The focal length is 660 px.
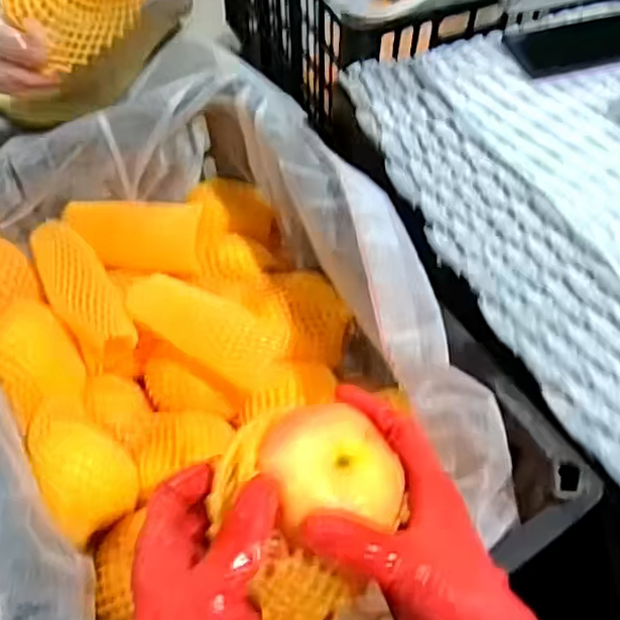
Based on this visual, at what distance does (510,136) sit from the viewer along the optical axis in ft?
2.167

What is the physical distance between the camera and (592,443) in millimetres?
482

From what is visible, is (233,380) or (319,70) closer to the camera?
(233,380)

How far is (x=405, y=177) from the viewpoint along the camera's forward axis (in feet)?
2.082

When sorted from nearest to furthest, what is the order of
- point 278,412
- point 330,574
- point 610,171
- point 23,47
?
point 330,574, point 278,412, point 23,47, point 610,171

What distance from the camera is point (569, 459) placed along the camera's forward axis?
0.419m

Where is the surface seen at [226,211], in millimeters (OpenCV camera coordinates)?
(-86, -104, 676)

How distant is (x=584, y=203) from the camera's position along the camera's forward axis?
609 millimetres

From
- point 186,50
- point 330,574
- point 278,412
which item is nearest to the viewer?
point 330,574

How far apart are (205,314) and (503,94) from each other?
0.408 meters

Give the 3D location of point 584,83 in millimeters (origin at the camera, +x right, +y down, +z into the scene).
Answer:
(304, -252, 702)

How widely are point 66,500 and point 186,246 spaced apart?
252mm

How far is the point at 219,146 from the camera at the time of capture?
27.34 inches

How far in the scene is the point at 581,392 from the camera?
504 millimetres

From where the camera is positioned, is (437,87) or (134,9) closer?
(134,9)

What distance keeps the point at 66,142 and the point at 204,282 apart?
0.178m

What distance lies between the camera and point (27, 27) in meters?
0.506

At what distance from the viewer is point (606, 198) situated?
0.609 meters

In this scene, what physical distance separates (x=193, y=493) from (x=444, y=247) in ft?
1.070

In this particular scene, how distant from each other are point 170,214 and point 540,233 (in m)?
0.351

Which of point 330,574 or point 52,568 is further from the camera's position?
point 52,568

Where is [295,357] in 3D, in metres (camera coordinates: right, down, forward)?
(-0.012, 0.040, 0.589)

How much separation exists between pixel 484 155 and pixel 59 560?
0.509 meters
